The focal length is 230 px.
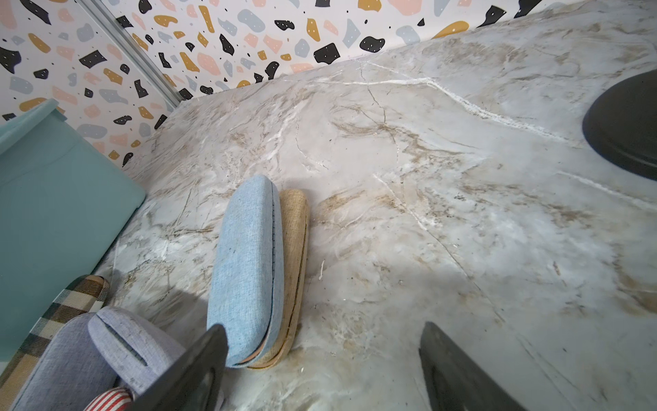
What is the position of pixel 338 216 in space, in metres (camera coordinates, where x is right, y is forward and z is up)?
(0.016, 0.252, -0.013)

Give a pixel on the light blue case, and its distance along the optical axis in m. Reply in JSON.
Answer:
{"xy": [245, 263], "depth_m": 0.173}

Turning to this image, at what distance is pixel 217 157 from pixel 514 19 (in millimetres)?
508

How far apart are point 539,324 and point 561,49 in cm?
30.3

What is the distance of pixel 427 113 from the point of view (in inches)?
11.45

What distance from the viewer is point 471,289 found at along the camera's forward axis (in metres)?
0.171

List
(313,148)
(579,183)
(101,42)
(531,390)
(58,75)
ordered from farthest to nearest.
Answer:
(101,42)
(58,75)
(313,148)
(579,183)
(531,390)

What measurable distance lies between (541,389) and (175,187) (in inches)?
19.81

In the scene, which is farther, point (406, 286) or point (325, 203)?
point (325, 203)

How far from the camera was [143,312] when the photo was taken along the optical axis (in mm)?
279

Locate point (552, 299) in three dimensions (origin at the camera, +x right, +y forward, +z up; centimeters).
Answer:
(15.1, 15.2, -5.9)

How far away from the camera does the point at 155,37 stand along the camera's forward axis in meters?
0.591

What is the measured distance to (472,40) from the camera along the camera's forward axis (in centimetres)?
34.1

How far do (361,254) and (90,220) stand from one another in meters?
0.395

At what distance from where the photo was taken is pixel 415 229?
0.212 m

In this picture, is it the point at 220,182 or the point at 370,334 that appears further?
the point at 220,182

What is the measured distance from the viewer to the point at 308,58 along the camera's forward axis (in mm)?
518

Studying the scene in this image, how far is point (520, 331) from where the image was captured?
0.489ft
